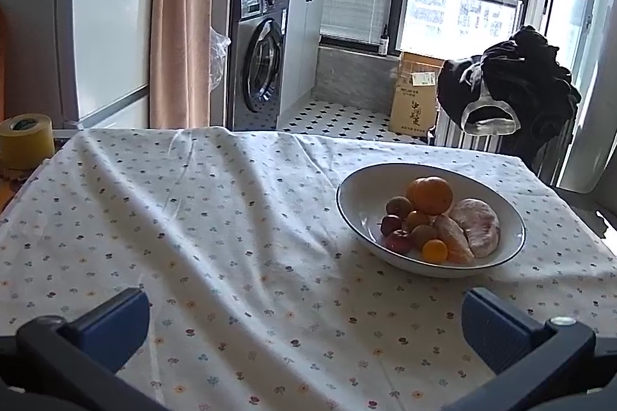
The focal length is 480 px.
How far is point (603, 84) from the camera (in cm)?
123.4
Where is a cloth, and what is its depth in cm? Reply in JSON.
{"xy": [275, 319], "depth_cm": 37.6}
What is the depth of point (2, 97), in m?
0.936
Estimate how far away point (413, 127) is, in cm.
267.6
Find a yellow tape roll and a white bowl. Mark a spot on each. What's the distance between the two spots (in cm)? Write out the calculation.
Yellow tape roll: pixel (23, 137), depth ~ 53.0 cm
White bowl: pixel (367, 189), depth ~ 53.4 cm
Offset across the image ~ 43.6 cm
Depth offset = 53.4 - 53.0 = 0.4 cm
Total distance = sqrt(offset across the image**2 + depth offset**2) = sqrt(43.6**2 + 0.4**2) = 43.6 cm
